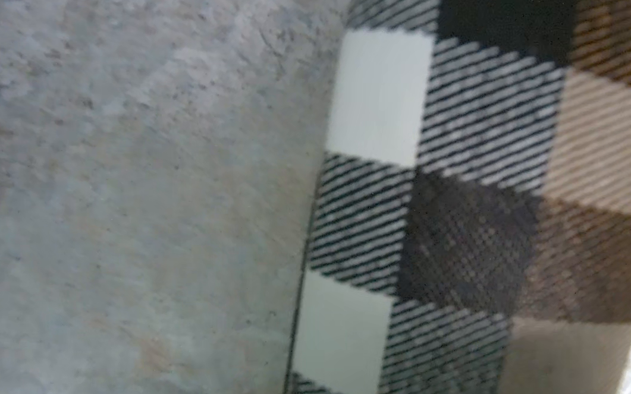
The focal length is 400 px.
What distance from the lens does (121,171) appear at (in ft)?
0.334

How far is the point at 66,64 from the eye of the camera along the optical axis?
0.332 ft

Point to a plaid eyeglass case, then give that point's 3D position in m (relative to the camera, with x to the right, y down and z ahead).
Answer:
(498, 195), at (0.025, 0.000, 0.052)

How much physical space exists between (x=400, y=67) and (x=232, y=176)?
2.10 inches

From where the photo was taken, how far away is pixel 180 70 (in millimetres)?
98

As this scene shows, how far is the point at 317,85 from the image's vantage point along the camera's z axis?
9.3 centimetres

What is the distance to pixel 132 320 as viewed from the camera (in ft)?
0.347

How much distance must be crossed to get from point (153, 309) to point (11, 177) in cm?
4.1

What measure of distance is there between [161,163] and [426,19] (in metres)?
0.069

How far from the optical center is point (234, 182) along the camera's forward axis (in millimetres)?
98

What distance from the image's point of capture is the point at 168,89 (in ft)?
0.323

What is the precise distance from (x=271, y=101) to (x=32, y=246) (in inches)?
2.55

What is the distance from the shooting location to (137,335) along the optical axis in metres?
0.106

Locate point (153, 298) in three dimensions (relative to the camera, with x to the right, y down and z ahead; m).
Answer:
(-0.038, 0.024, 0.104)

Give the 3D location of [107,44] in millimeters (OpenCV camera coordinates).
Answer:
(-42, -30, 99)
